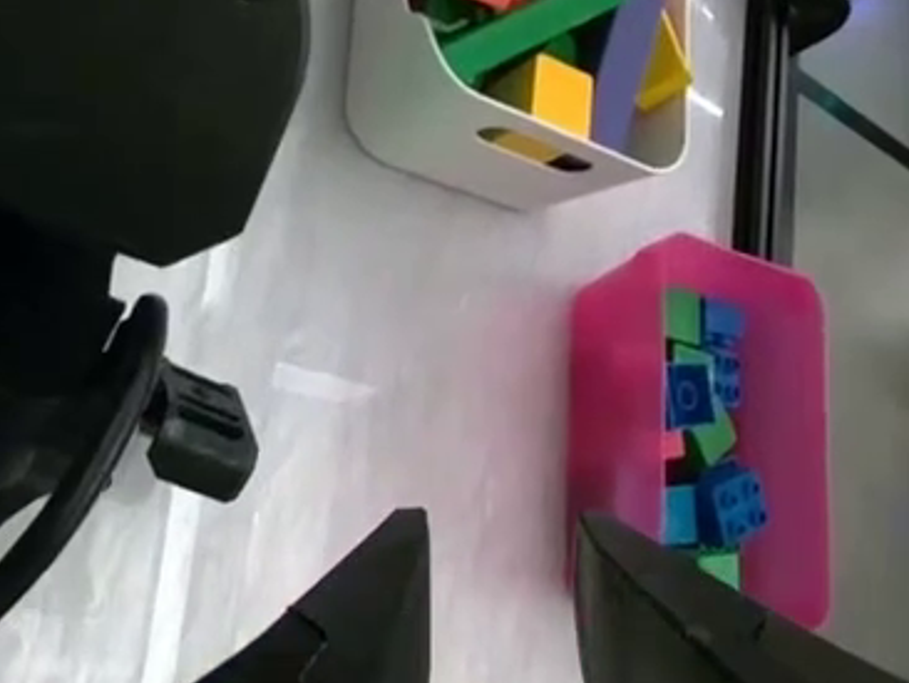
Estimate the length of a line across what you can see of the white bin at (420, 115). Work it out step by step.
Real size ≈ 13.7 cm
Opposite edges: (352, 51), (644, 176)
Size in pixels = √((644 - 352)² + (176 - 51)²) = 318 px
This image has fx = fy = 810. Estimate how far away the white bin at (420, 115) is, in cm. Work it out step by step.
Depth = focal length · real size / size in pixels = 810 · 13.7 / 318 = 34.9 cm
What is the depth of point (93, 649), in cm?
28.6
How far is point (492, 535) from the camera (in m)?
0.384
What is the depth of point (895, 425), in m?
2.128
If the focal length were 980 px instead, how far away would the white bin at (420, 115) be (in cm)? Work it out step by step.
Depth = focal length · real size / size in pixels = 980 · 13.7 / 318 = 42.2 cm
